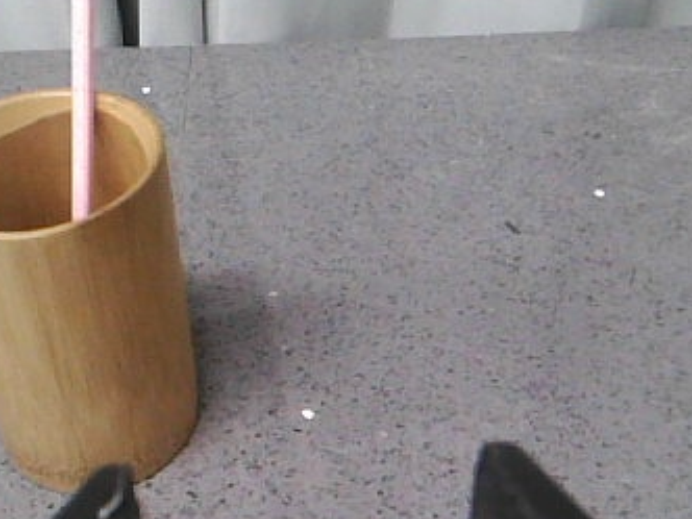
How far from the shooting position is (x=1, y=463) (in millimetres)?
392

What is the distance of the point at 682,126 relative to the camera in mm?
573

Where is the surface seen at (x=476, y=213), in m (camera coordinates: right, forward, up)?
(0.065, 0.513, 0.023)

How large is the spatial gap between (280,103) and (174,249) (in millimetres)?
255

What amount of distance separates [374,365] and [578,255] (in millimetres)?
122

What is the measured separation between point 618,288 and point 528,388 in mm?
78

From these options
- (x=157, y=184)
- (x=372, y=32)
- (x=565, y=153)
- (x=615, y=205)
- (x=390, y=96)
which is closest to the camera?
(x=157, y=184)

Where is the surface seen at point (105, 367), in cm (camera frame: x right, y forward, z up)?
(-8.0, 33.8, -3.6)

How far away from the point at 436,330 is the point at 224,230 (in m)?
0.121

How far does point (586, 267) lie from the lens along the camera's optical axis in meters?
0.483

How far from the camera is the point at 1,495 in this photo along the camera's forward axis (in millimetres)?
381

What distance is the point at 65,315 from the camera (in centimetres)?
31.7

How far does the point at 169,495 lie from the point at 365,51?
1.120 ft

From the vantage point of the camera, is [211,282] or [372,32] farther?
[372,32]

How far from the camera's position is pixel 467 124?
0.574m

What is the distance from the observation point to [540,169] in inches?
21.34

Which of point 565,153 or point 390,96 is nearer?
point 565,153

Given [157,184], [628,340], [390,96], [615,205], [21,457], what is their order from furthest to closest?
[390,96]
[615,205]
[628,340]
[21,457]
[157,184]

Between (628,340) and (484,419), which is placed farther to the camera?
(628,340)

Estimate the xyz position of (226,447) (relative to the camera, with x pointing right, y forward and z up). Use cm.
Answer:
(-4.7, 40.0, -7.3)

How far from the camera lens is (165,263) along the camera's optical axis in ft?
1.117

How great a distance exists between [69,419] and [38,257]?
0.244 ft

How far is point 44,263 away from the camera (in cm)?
30.2
